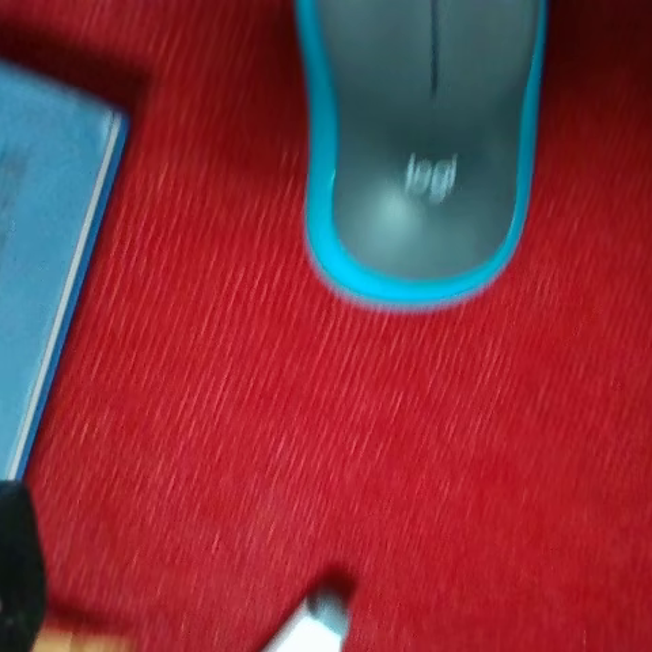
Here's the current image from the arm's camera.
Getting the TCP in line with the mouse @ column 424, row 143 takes 0.01 m right and 0.04 m up.
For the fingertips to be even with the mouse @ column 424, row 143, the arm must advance 0.08 m.
